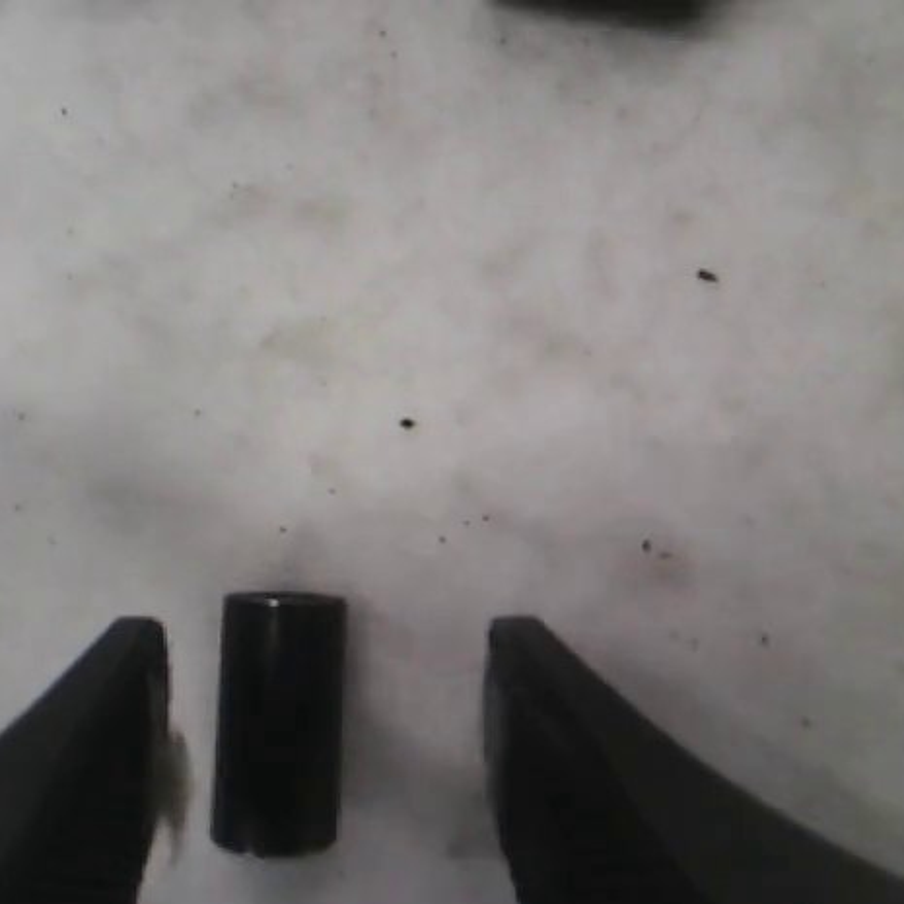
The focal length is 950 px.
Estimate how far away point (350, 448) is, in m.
0.147
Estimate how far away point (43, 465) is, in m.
0.156
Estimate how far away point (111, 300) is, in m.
0.158
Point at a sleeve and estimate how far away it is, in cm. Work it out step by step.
Pixel: (282, 726)
Edge pixels: (273, 857), (287, 591)
Size in the image = sqrt((287 - 273)**2 + (857 - 591)**2) = 266 px
True size ~ 3.5 cm
Depth = focal length * true size / size in the image = 950 * 3.5 / 266 = 12.5 cm
